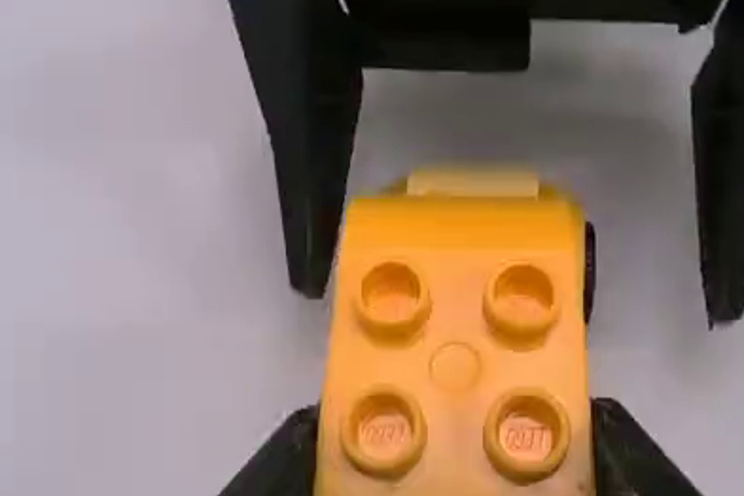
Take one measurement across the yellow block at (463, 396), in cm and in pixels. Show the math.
Physical size ≈ 3.1 cm
Edge pixels: (320, 396), (589, 396)
Apparent size = 589 - 320 = 269 px
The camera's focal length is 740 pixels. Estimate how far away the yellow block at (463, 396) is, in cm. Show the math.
Depth = focal length × physical size / apparent size = 740 × 3.1 / 269 = 8.5 cm
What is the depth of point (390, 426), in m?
0.085
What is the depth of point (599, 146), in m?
0.234
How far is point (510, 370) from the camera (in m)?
0.088
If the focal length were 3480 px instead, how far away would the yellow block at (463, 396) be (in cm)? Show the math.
Depth = focal length × physical size / apparent size = 3480 × 3.1 / 269 = 40.1 cm
